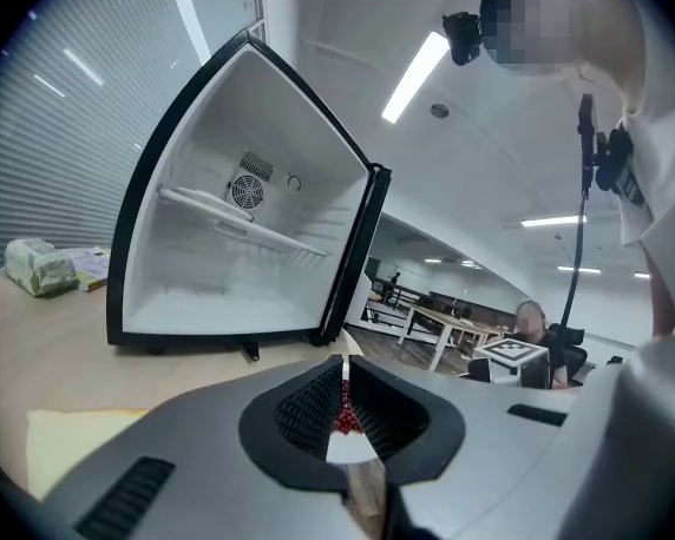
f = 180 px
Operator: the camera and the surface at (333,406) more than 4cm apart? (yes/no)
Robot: yes
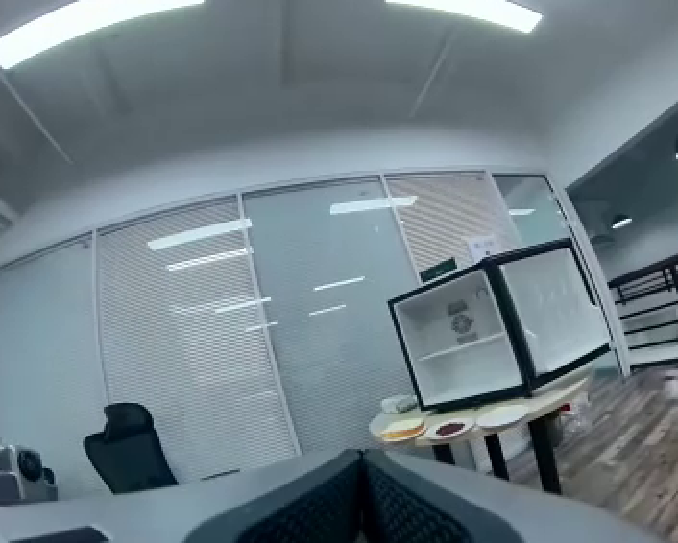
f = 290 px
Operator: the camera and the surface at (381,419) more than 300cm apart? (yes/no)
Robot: no
